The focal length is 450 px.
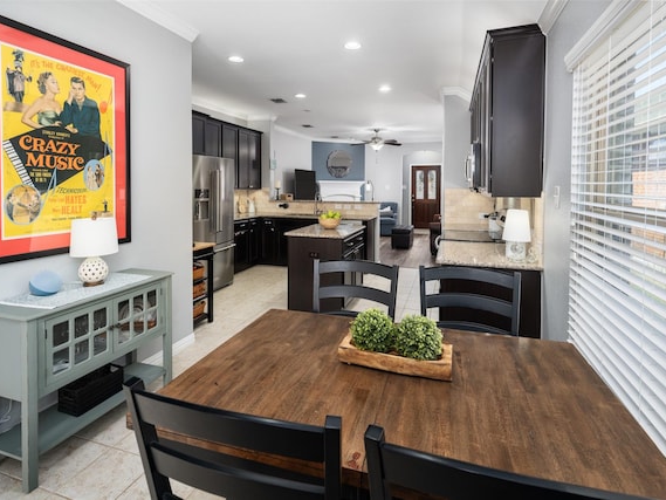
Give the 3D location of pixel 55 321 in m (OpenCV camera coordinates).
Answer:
(-1.27, 0.33, 2.04)

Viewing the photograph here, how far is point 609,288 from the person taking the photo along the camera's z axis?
1933mm

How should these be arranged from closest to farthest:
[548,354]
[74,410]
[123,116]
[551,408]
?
1. [551,408]
2. [548,354]
3. [74,410]
4. [123,116]

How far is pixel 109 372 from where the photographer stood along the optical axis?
2.66 m

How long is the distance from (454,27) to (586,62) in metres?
1.55

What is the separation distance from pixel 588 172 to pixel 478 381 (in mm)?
1486

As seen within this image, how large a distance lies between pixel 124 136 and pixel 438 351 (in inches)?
97.8

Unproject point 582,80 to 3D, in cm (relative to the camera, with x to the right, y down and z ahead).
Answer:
(129, -88, 233)

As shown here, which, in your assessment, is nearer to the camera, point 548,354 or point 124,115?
point 548,354

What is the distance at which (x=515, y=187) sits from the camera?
3.08 meters

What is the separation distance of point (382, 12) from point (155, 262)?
2.45 metres

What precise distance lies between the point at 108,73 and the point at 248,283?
3.92 meters

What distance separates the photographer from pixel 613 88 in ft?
6.26

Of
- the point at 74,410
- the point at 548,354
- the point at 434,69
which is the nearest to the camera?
the point at 548,354

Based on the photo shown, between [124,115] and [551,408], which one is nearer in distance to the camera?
[551,408]

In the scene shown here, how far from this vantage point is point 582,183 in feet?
7.61

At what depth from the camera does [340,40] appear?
3811 millimetres

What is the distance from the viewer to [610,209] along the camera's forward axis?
6.38 feet

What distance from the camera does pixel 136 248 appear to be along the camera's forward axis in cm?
307

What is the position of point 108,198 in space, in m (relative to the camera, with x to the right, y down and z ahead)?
(-1.40, -0.32, 2.77)

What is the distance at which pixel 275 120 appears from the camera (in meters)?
8.22

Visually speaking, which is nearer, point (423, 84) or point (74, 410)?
point (74, 410)

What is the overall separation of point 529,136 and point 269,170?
18.7ft
